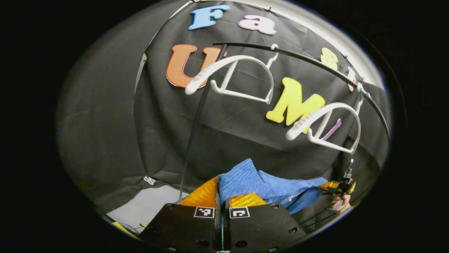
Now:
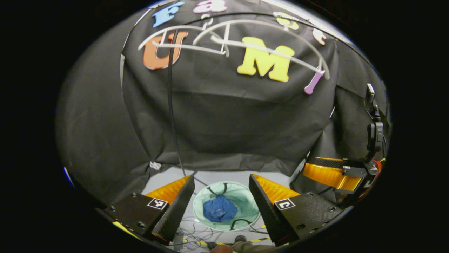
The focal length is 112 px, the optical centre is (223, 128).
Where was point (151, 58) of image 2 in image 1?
[176, 72]
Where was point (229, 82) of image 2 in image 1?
[253, 126]
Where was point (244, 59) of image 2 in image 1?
[277, 104]
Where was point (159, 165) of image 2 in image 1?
[153, 180]
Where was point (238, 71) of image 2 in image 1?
[267, 116]
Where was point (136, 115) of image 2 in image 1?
[142, 129]
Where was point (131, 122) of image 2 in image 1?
[135, 134]
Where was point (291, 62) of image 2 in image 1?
hidden
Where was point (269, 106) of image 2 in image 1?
[282, 154]
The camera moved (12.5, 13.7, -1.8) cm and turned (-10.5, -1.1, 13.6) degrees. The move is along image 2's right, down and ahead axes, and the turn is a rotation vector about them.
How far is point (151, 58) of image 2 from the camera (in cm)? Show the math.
Match in image 1: (176, 72)
Lens distortion: too large to triangulate
Depth ≈ 44.4 cm
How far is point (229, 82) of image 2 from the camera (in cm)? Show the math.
Match in image 1: (253, 126)
Lens distortion: too large to triangulate
Depth ≈ 60.4 cm
